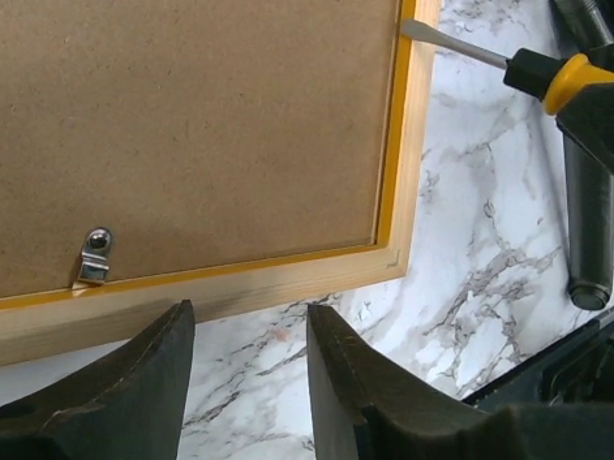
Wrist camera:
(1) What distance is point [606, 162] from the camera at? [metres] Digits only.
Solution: 0.148
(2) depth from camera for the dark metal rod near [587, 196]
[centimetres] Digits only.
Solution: 32.9
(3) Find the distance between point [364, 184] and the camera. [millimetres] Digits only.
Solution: 206
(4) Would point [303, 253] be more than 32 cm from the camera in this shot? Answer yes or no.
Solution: no
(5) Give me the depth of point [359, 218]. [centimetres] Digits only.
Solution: 20.7
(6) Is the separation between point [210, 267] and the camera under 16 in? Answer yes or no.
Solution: yes
